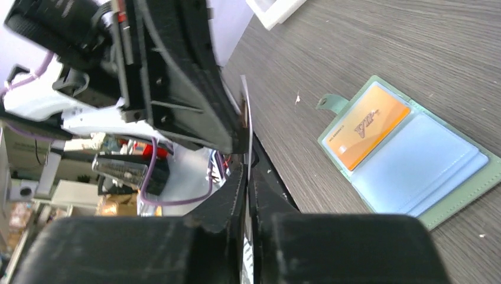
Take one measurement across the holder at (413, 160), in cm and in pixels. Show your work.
True size: about 17.4 cm
Edges: (318, 104), (466, 204)
Apparent size = sqrt((466 - 318)^2 + (204 - 104)^2) = 179 px
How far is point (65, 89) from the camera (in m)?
0.289
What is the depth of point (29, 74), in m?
0.366
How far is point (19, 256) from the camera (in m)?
2.894
